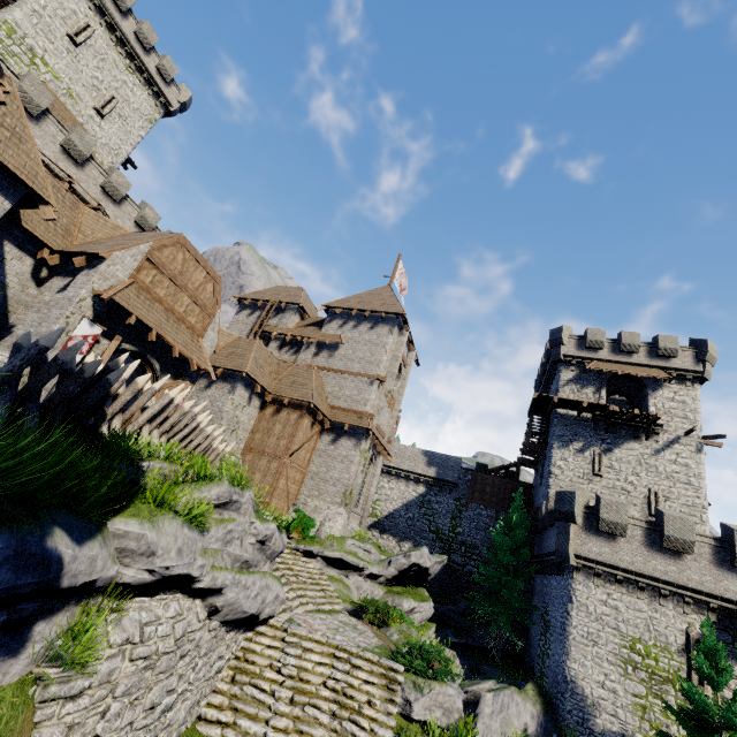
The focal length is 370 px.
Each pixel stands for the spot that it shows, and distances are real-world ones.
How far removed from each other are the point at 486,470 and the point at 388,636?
2218 cm

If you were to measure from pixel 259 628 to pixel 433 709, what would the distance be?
598 centimetres

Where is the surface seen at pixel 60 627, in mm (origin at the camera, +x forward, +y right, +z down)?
(5539, -4630, 3886)

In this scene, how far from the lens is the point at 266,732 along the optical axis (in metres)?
9.18

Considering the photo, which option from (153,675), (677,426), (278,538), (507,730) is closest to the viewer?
(153,675)

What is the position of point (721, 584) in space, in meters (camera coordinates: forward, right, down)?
(18.56, 17.78, 10.88)

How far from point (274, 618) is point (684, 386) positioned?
3288 centimetres

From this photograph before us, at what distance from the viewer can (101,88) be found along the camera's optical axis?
3014 centimetres

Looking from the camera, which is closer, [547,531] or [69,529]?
[69,529]

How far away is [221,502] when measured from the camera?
9.44 m

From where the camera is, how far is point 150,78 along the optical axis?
33188mm

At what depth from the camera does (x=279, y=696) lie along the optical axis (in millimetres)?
10078

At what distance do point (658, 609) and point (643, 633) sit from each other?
146 centimetres

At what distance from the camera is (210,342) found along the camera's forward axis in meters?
18.5

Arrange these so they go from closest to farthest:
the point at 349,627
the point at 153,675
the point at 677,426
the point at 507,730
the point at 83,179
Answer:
the point at 153,675, the point at 349,627, the point at 507,730, the point at 83,179, the point at 677,426

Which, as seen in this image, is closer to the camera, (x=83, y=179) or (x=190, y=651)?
(x=190, y=651)

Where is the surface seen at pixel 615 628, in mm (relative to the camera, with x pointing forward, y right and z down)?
(19094, 12799, 13455)

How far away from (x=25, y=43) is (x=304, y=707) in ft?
136

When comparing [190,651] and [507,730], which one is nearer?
[190,651]

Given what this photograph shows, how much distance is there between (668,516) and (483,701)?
1392 centimetres

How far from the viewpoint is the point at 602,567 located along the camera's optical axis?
2019 centimetres

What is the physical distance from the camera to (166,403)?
32.6 ft

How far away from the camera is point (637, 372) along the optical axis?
29109 mm
